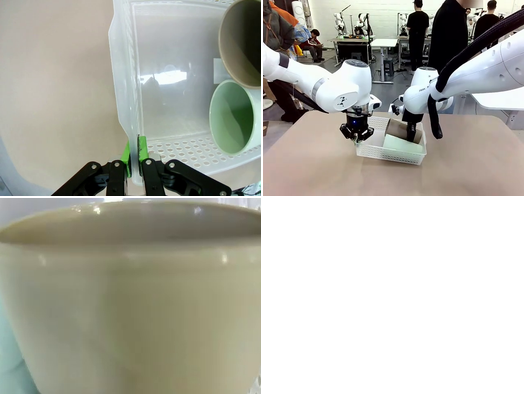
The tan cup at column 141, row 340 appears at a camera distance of 6 centimeters.
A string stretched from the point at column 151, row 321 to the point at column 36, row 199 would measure 15 centimeters.
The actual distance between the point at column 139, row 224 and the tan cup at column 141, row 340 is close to 8 centimeters.
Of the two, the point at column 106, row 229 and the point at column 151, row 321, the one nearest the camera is the point at column 151, row 321.
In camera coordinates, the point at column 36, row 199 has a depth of 17 centimeters.
